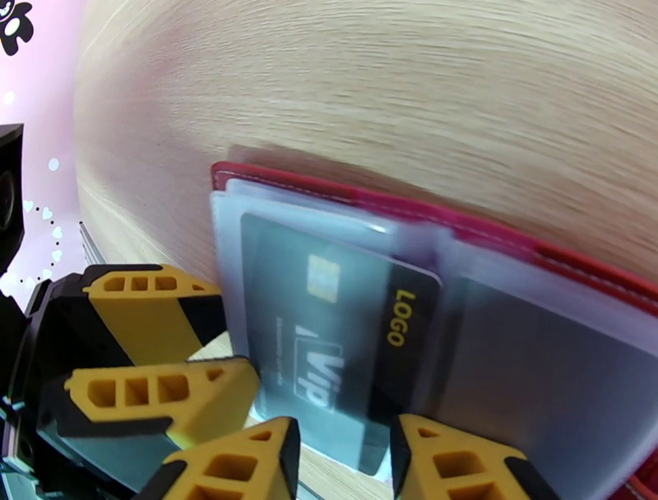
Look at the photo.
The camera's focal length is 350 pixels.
Measured in 3D, the distance from the credit card located at (x=330, y=330) to the spot at pixel (x=233, y=358) is 38 mm.
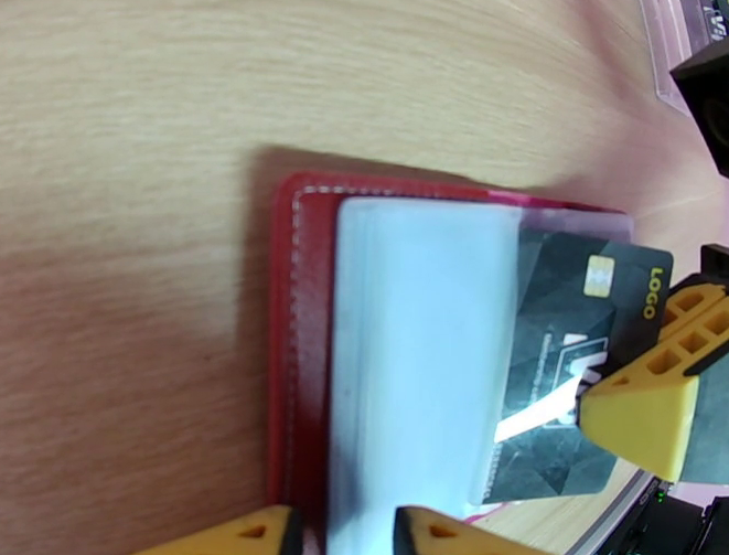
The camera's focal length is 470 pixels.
Measured in 3D, the distance from the card holder located at (x=296, y=337) to the dark grey credit card located at (x=577, y=337) is 84 mm.
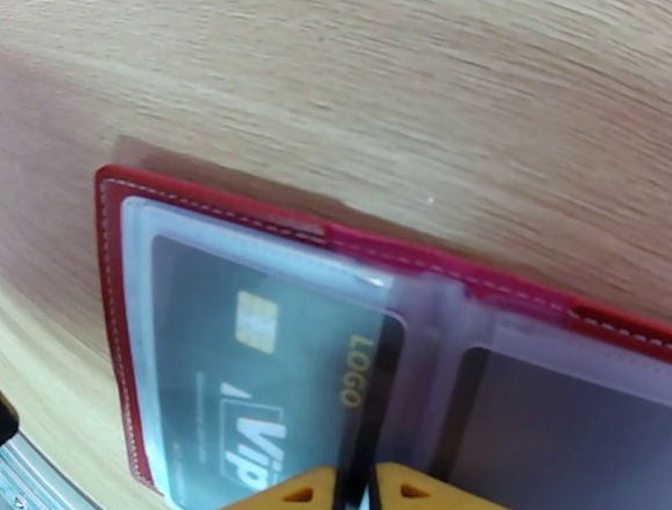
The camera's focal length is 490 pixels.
Measured in 3D, the distance from the dark-red card holder located at (x=253, y=218) to the dark grey credit card located at (x=218, y=363) is 33 mm.
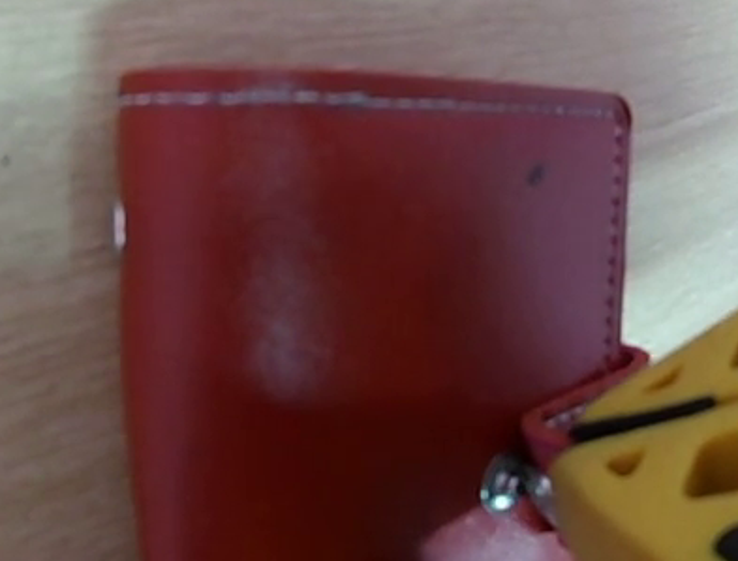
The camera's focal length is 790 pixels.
Measured in 3D, the distance from the closed red card holder located at (x=365, y=329) to the spot at pixel (x=275, y=194) is 18 mm.
